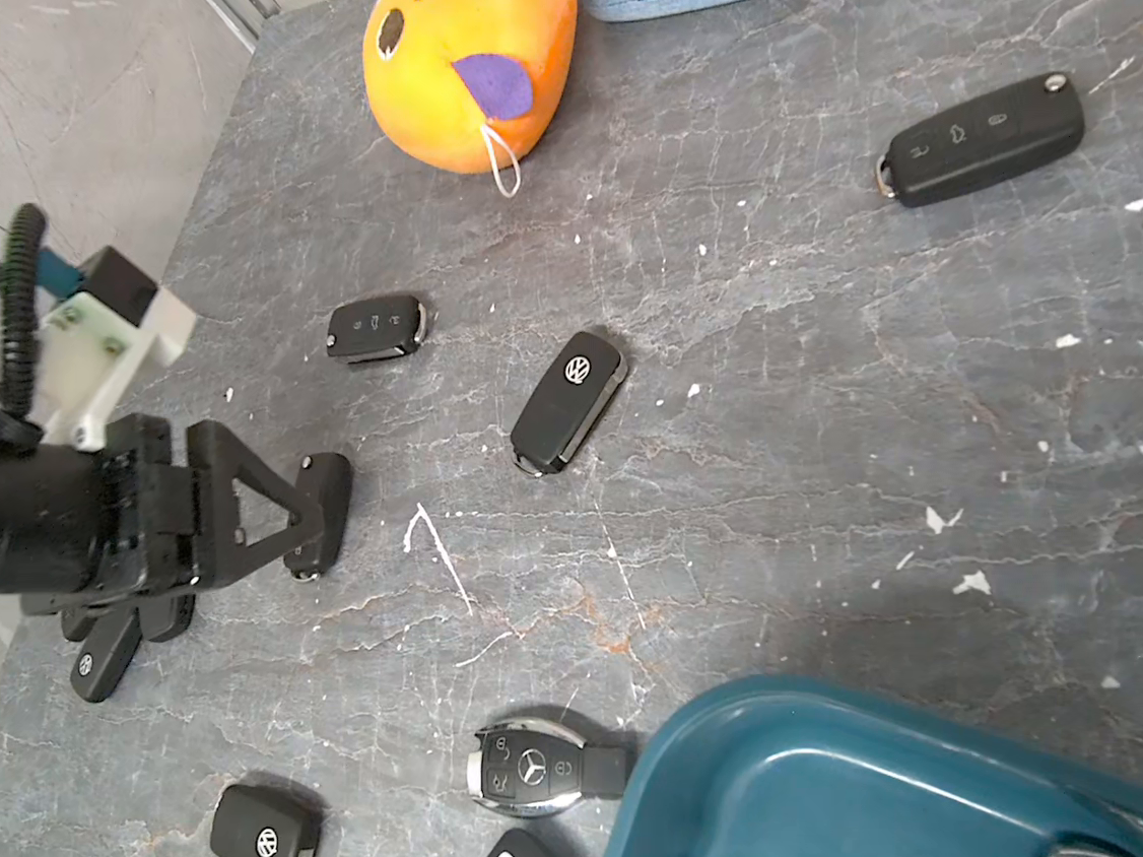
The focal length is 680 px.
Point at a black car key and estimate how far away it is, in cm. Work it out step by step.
Pixel: (1004, 132)
Edges: (964, 102), (994, 183)
Apparent size = √((994 − 964)² + (183 − 102)²) = 86 px
Real size ≈ 3.4 cm
Distance from the camera = focal length × real size / apparent size = 680 × 3.4 / 86 = 26.9 cm
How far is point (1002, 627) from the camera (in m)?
0.233
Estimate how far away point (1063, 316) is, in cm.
25.0
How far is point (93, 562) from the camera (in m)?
0.264
